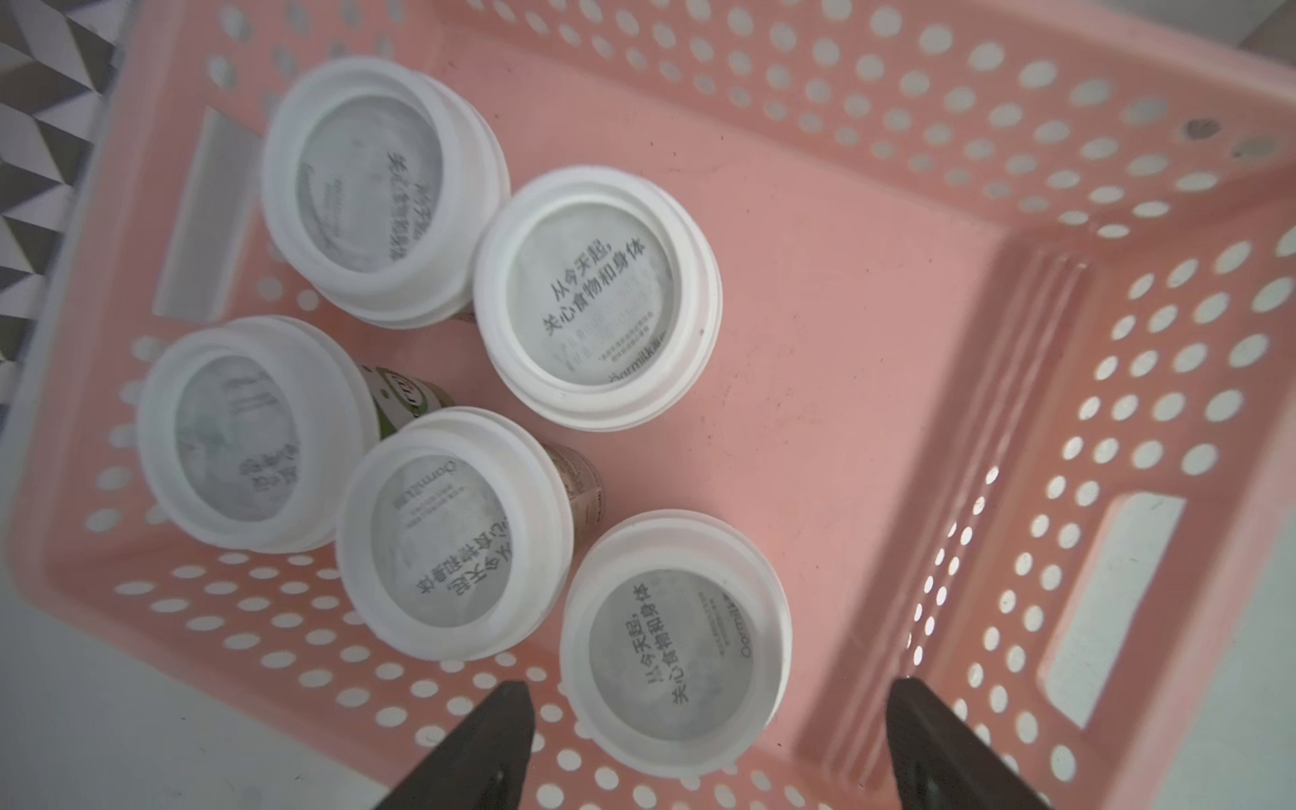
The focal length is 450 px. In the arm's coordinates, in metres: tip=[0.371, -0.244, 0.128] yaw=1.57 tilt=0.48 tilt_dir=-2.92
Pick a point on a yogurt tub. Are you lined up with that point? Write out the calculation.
Yogurt tub: at (677, 619)
Going straight down, the gripper lands at: (699, 609)
Offset right in the image ≈ -0.007 m
Offset up in the image ≈ -0.004 m
Image right, in the arm's axes = (cos(yaw), sin(yaw)) = (cos(1.57), sin(1.57)) = (0.001, 1.000)
Image up, in the arm's axes = (-sin(yaw), cos(yaw)) = (-1.000, 0.001)
Move = offset right × image right + offset up × image up = -0.007 × (0.001, 1.000) + (-0.004) × (-1.000, 0.001) = (0.004, -0.007) m
Target = tip + move = (0.371, -0.244) + (0.004, -0.007) = (0.375, -0.251) m
Length of the move = √(0.004² + (-0.007)²) = 0.008 m
Lined up (within 0.02 m)? 0.008 < 0.02, so yes
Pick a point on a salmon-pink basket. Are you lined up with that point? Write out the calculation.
Salmon-pink basket: at (987, 192)
Going straight down, the gripper lands at: (699, 609)
Offset right in the image ≈ 0.108 m
Offset up in the image ≈ 0.134 m
Image right, in the arm's axes = (cos(yaw), sin(yaw)) = (cos(1.57), sin(1.57)) = (0.001, 1.000)
Image up, in the arm's axes = (-sin(yaw), cos(yaw)) = (-1.000, 0.001)
Move = offset right × image right + offset up × image up = 0.108 × (0.001, 1.000) + 0.134 × (-1.000, 0.001) = (-0.134, 0.108) m
Target = tip + move = (0.371, -0.244) + (-0.134, 0.108) = (0.237, -0.136) m
Length of the move = √((-0.134)² + 0.108²) = 0.172 m
Lined up (within 0.02 m)? 0.172 ≥ 0.02, so no
